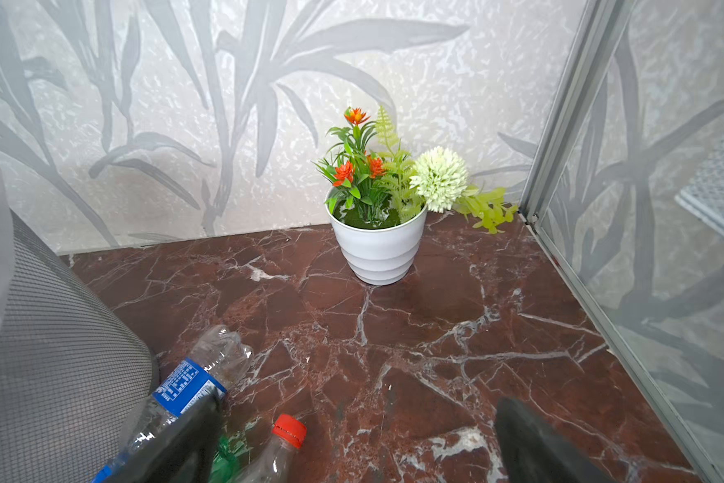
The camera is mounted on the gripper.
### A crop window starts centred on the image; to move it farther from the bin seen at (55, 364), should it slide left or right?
right

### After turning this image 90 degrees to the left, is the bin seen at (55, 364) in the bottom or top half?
bottom

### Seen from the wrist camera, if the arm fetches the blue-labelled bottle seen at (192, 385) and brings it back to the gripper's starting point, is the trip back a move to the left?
no

